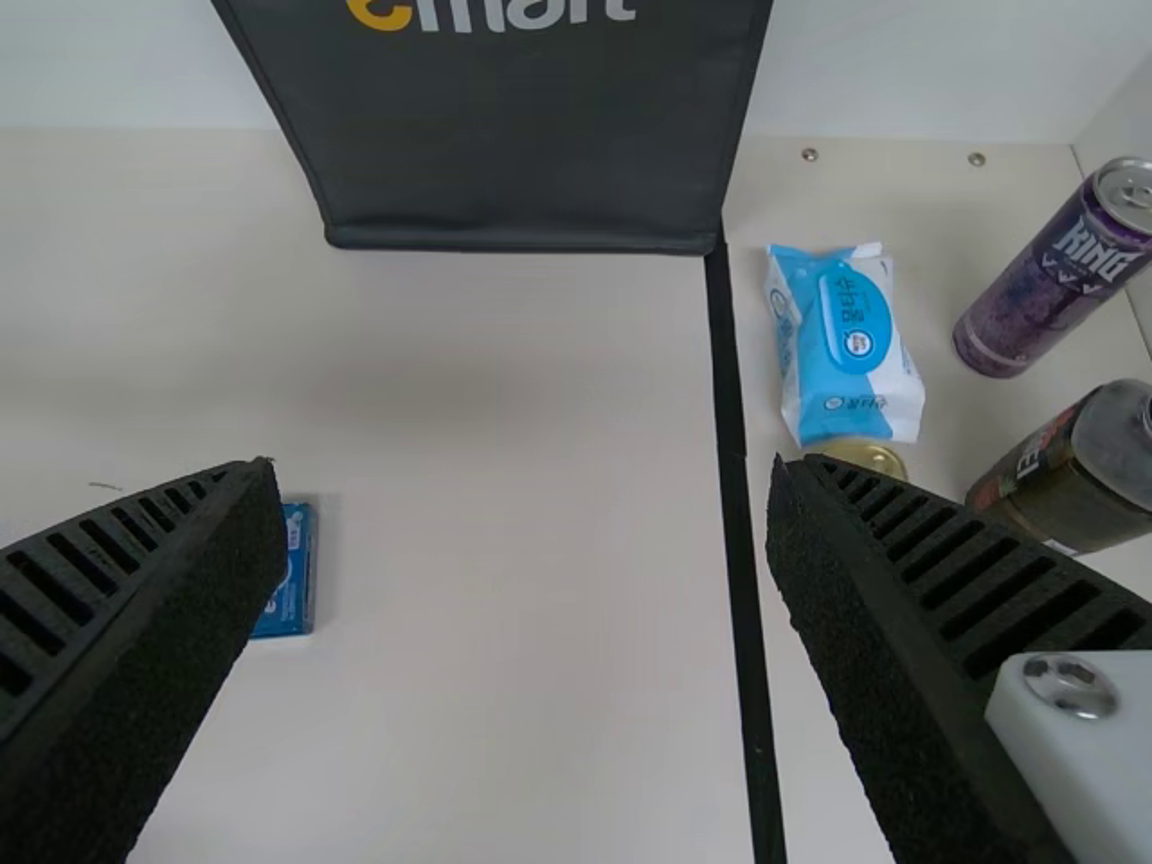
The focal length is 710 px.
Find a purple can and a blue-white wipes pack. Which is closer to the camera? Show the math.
Purple can: at (1093, 243), depth ≈ 38.1 cm
Blue-white wipes pack: at (854, 386), depth ≈ 44.5 cm
Depths: 38.1 < 44.5
Answer: purple can
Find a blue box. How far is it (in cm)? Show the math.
Pixel: (285, 616)
Endpoints: (281, 633), (312, 506)
Size in the image = √((312 − 281)² + (633 − 506)²) = 131 px
Real size ≈ 8.2 cm
Distance = focal length × real size ÷ size in the image = 710 × 8.2 ÷ 131 = 44.4 cm
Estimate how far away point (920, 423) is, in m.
0.488
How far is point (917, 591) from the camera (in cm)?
8.0
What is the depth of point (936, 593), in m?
0.081
